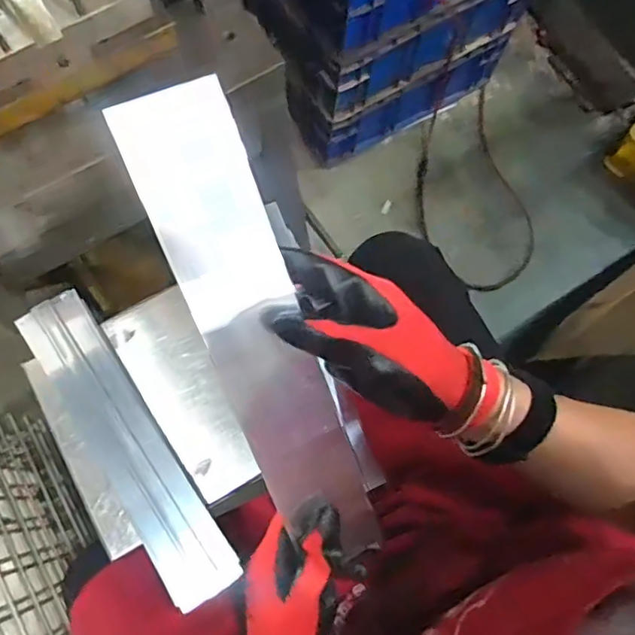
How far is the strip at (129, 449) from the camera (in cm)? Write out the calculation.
Edge pixels: (29, 312), (201, 603)
True size: about 34.0 cm
Size in pixels = sqrt((201 - 29)^2 + (603 - 312)^2) = 338 px
Focal length: about 570 px
Depth = focal length * true size / size in pixels = 570 * 34.0 / 338 = 57.3 cm
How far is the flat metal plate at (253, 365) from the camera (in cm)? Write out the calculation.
Edge pixels: (160, 91), (360, 550)
True size: about 30.8 cm
Size in pixels = sqrt((360 - 160)^2 + (550 - 91)^2) = 501 px
Depth = focal length * true size / size in pixels = 570 * 30.8 / 501 = 35.0 cm
